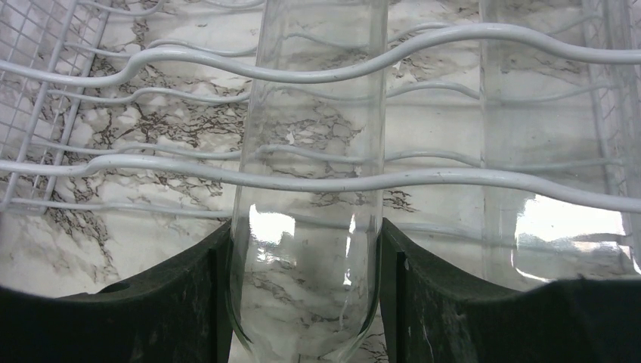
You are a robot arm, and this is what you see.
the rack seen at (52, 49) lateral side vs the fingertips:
left
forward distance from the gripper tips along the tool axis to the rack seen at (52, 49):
196mm
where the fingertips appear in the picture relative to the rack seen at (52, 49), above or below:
below
